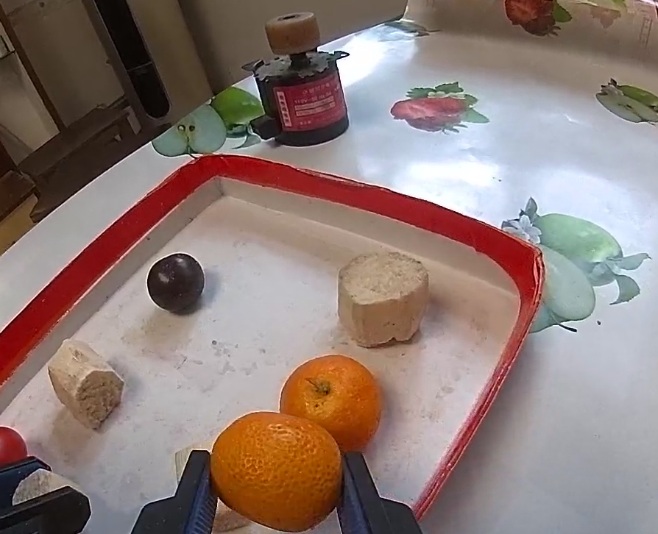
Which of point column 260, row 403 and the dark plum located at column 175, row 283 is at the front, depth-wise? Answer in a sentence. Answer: It looks like point column 260, row 403 is nearer.
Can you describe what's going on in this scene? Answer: A shallow white tray with a red rim sits on a glossy white surface printed with fruit pictures. Inside it are orange citrus fruits, a dark round item and some pale, rough-cut chunks, with gripper jaws reaching in from the bottom of the view. A black device with a red label and a tan knob on top stands behind the tray.
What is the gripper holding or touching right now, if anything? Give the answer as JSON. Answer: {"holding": "orange citrus fruit"}
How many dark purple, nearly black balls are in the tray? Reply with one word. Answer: One
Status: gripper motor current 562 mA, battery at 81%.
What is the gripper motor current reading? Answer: 562 mA
